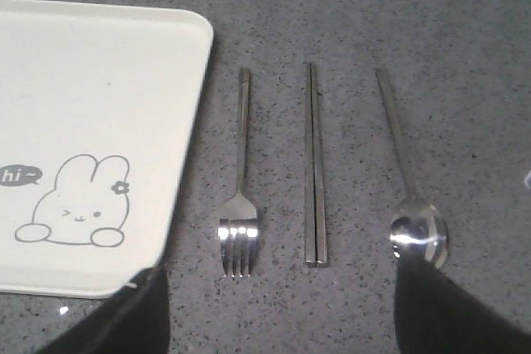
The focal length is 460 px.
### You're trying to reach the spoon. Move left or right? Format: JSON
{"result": "right"}

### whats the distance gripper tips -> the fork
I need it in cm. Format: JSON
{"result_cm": 18.1}

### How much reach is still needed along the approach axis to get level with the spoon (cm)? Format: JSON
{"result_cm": 16.7}

